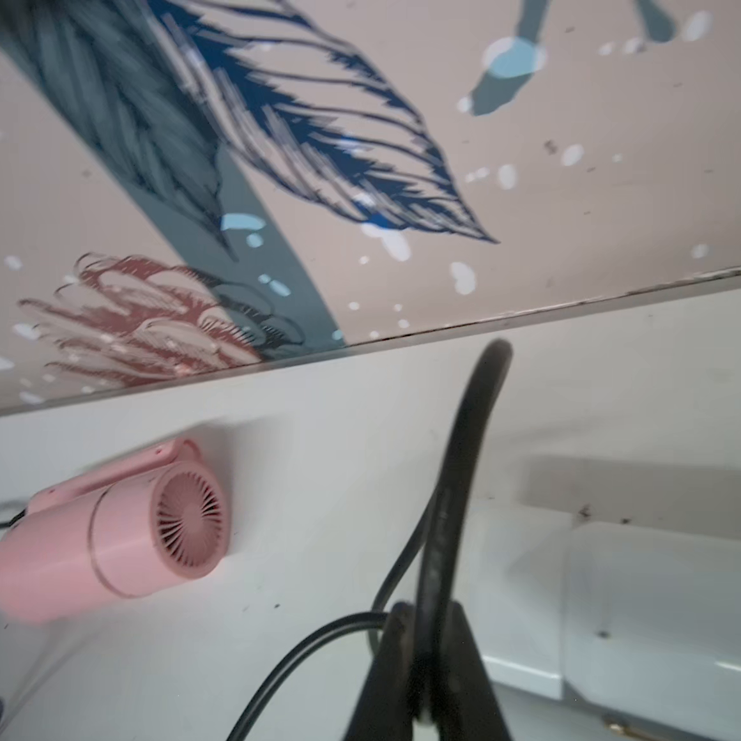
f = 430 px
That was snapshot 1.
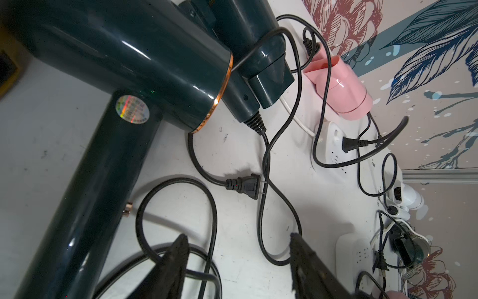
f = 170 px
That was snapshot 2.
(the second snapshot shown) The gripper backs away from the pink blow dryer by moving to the left.
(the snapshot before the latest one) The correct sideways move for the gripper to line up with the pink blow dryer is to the left.
